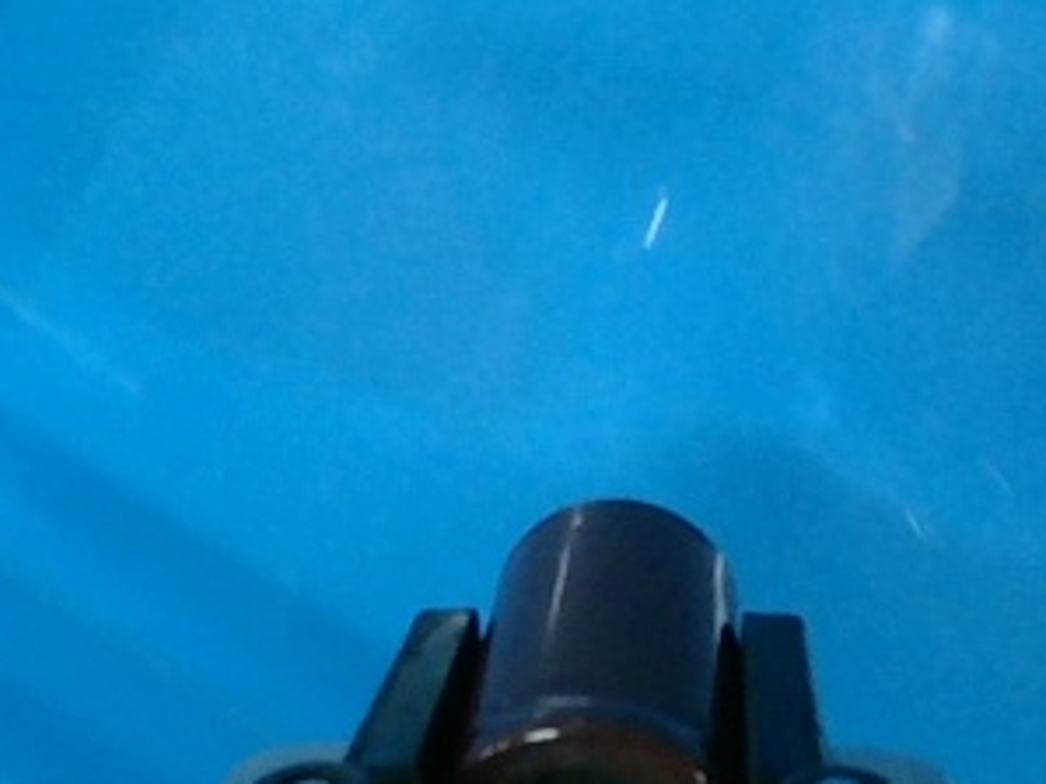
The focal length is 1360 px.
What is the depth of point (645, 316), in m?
0.213
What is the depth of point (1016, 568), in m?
0.223
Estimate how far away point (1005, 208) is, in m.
0.206
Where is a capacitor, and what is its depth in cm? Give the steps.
Position in the image: (592, 722)
Edge pixels: (472, 708), (742, 783)
Size in the image = √((742 - 472)² + (783 - 708)²) = 280 px
Real size ≈ 2.7 cm
Distance from the camera = focal length × real size / size in the image = 1360 × 2.7 / 280 = 13.1 cm
